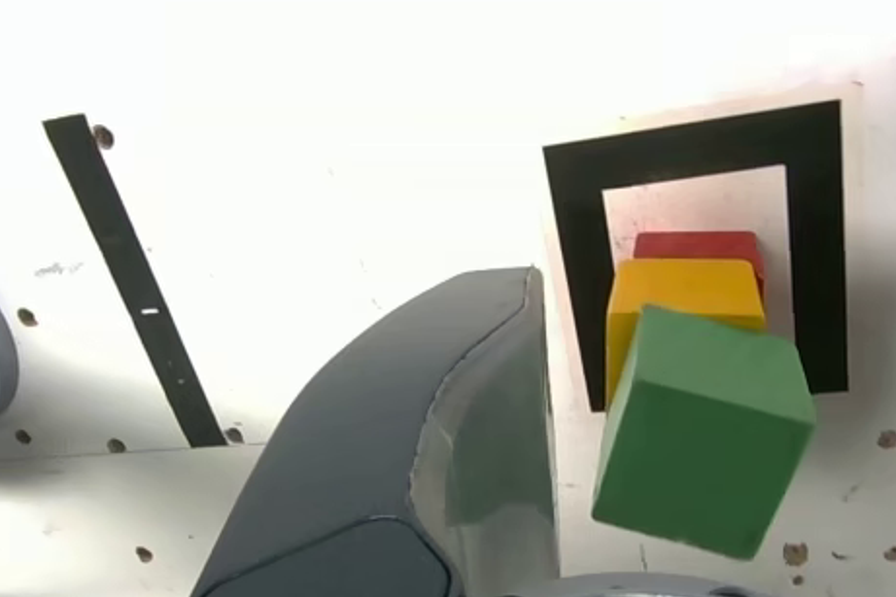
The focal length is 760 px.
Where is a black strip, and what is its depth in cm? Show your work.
Pixel: (68, 135)
Endpoints: (62, 119), (208, 446)
Size in pixels = √((208 − 62)² + (446 − 119)²) = 358 px
True size ≈ 14.9 cm
Distance = focal length × true size ÷ size in pixels = 760 × 14.9 ÷ 358 = 31.6 cm
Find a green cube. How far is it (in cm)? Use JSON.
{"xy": [708, 430], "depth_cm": 16.8}
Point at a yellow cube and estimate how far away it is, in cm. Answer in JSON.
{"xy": [718, 290], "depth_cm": 20.7}
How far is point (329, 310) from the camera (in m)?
0.306
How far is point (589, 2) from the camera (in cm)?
24.0
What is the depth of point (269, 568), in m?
0.073
